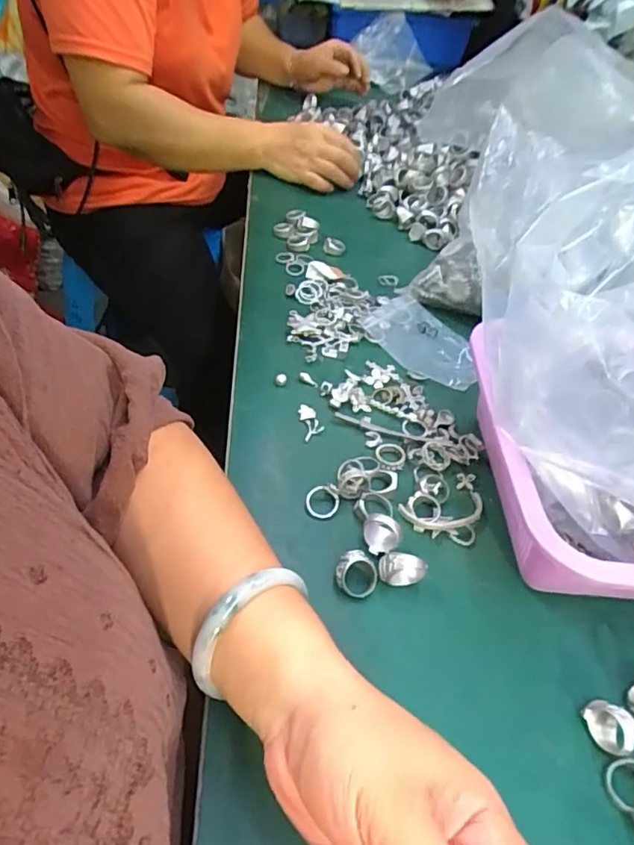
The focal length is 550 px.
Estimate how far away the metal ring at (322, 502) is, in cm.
38.6
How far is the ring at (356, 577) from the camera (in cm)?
34.6
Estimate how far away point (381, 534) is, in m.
0.352
